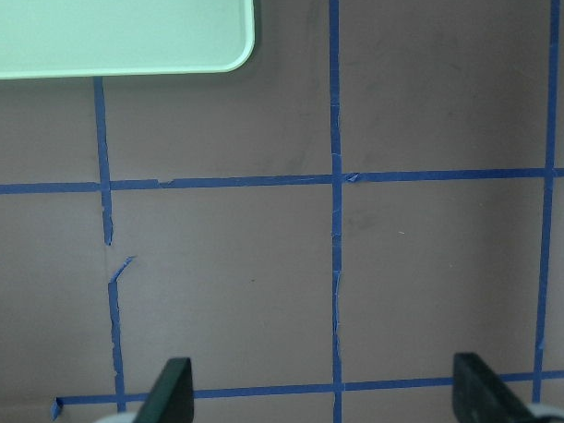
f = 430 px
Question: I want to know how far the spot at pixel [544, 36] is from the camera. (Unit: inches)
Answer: about 17.7 inches

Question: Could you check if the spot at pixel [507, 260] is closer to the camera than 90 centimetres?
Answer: yes

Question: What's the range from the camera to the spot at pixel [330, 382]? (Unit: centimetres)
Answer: about 48.9 centimetres

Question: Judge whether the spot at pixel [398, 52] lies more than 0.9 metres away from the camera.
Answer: no

